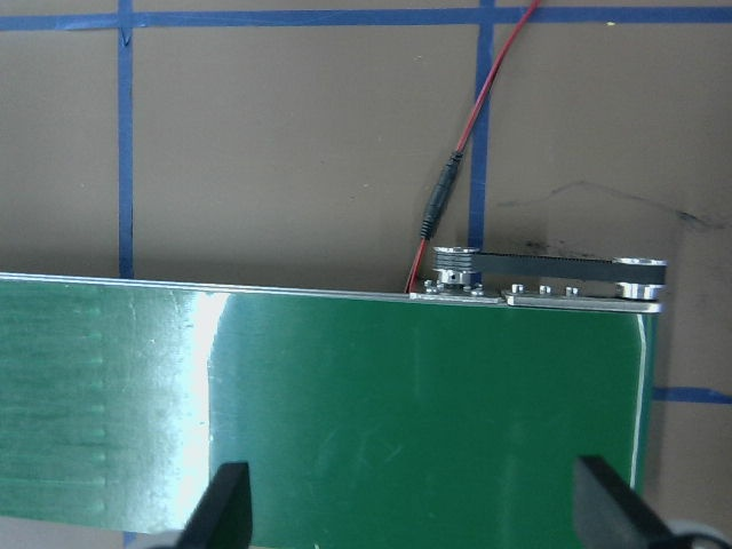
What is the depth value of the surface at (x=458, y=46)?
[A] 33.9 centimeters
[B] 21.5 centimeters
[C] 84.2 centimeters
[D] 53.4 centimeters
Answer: [A]
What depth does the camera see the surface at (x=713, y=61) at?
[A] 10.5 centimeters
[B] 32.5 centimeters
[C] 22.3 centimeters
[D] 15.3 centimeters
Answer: [B]
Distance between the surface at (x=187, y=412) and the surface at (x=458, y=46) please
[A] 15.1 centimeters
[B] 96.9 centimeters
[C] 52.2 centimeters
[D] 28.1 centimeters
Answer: [D]
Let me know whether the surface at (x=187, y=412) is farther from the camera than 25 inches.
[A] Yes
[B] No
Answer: [B]
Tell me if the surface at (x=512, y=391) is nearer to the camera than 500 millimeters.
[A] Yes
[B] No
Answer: [A]
